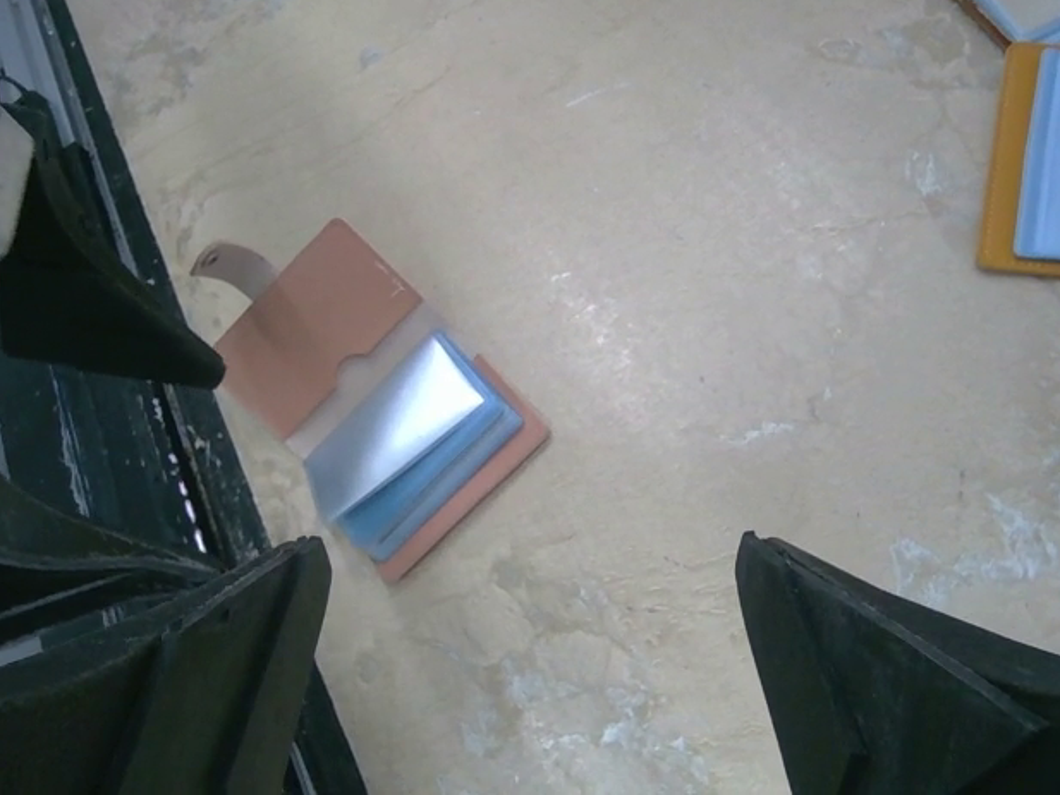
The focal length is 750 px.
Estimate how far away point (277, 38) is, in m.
0.499
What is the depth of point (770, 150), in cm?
35.4
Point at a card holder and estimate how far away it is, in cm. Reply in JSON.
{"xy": [394, 409], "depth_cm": 36.2}
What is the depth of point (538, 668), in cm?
32.0
